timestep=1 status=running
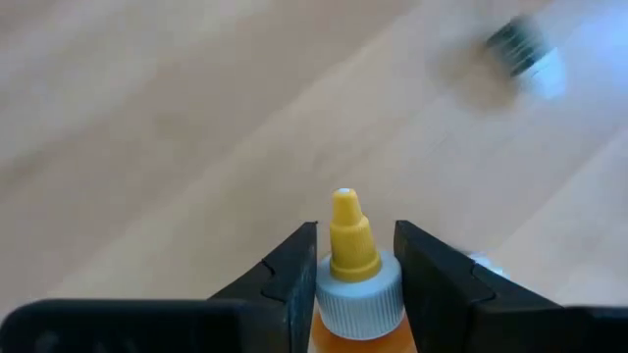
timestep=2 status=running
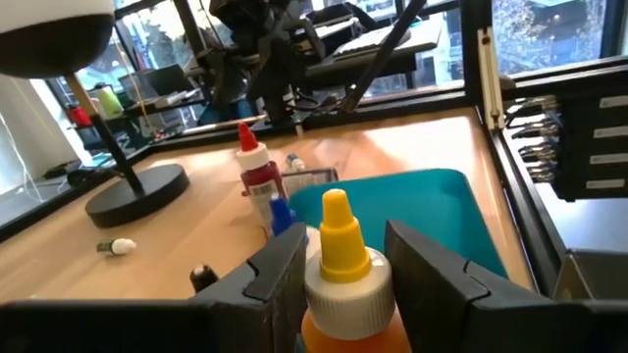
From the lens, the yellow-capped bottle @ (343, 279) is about 8.9 cm away.
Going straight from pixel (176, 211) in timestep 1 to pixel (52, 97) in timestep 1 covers 7.6 cm.
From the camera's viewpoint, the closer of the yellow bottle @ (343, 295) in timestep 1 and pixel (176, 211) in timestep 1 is the yellow bottle @ (343, 295) in timestep 1.
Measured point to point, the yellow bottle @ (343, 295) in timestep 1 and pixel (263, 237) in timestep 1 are 8.7 cm apart.
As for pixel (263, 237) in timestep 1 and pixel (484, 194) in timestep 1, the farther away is pixel (484, 194) in timestep 1.
